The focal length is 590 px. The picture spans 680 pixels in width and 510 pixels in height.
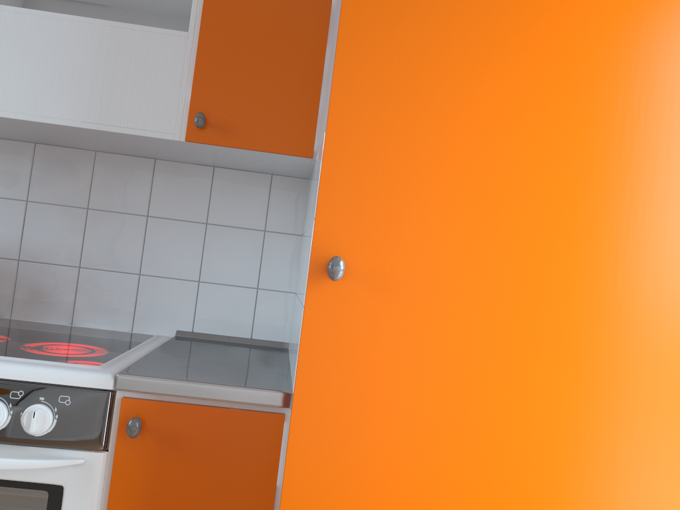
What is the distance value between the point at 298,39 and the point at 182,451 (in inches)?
41.5

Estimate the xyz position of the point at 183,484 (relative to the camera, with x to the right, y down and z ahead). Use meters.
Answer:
(-0.28, 0.48, 1.20)

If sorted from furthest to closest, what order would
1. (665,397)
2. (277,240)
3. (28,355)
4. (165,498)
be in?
(277,240) > (28,355) > (165,498) > (665,397)

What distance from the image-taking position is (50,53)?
1.52m

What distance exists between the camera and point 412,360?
0.97m

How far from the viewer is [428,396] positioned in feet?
3.16

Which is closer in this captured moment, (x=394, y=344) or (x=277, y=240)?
(x=394, y=344)

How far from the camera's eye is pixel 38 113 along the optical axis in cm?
152

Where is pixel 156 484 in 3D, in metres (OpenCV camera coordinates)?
(-0.34, 0.48, 1.19)

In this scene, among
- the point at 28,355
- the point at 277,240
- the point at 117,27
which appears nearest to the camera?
the point at 28,355

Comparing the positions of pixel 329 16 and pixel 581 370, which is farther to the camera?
pixel 329 16

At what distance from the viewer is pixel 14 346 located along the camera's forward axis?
1348 mm

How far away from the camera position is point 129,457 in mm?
1189

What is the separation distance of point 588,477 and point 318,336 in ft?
1.61

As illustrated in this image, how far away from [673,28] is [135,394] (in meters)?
1.20

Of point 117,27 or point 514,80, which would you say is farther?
point 117,27

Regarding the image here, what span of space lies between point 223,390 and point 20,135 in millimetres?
1087

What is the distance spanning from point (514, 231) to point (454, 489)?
43 centimetres

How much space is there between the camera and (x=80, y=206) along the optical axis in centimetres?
185

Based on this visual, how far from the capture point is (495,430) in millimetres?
958

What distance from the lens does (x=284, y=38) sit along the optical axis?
61.2 inches

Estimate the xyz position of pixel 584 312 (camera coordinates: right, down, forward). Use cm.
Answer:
(43, 10, 97)

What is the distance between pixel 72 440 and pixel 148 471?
0.16 metres
